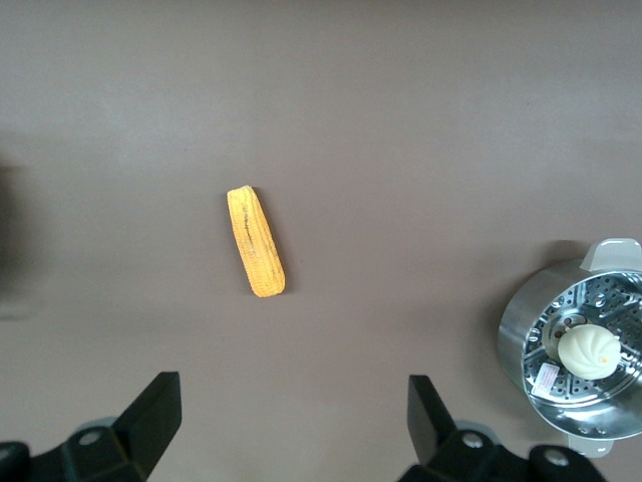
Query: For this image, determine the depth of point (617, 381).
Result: About 57.1 cm.
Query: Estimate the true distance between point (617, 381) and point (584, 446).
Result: I get 10.8 cm.
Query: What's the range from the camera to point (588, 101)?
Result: Its depth is about 52.2 cm.
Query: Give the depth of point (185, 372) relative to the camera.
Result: The depth is 59.8 cm.
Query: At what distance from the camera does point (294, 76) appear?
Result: Close to 52.2 cm.
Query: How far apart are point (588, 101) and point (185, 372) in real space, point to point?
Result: Best guess: 69.9 cm.
